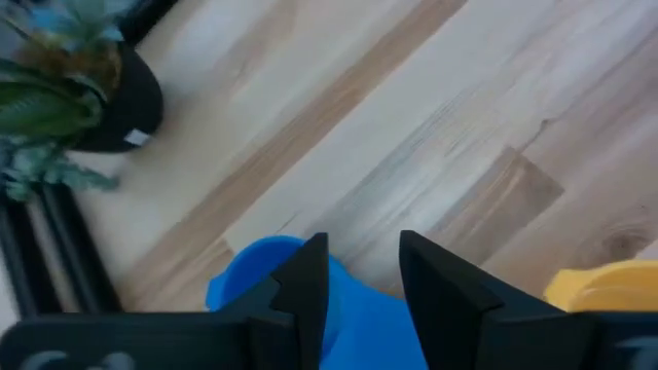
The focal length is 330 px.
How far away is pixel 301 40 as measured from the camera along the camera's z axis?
26.4 centimetres

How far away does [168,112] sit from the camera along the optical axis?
29.5 centimetres

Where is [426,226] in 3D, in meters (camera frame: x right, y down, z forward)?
(0.058, 0.024, 0.205)

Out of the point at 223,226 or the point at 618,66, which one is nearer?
the point at 618,66

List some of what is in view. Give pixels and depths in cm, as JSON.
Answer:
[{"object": "blue measuring cup", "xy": [252, 266], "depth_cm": 19.0}]

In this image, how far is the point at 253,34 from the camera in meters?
0.282

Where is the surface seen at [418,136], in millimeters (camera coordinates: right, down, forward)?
(57, -34, 218)

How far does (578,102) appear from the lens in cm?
19.1

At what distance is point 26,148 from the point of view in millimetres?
240

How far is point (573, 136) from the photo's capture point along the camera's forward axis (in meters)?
0.188

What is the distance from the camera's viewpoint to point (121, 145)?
27.4cm

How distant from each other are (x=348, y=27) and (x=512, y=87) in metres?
0.126

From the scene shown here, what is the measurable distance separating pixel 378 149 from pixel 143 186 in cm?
20.6

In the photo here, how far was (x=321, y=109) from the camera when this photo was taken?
0.245 metres

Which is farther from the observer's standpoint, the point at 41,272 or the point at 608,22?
the point at 41,272

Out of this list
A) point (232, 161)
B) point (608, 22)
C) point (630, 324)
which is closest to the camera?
point (630, 324)

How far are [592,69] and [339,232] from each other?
0.590ft

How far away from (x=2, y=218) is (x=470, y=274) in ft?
1.261
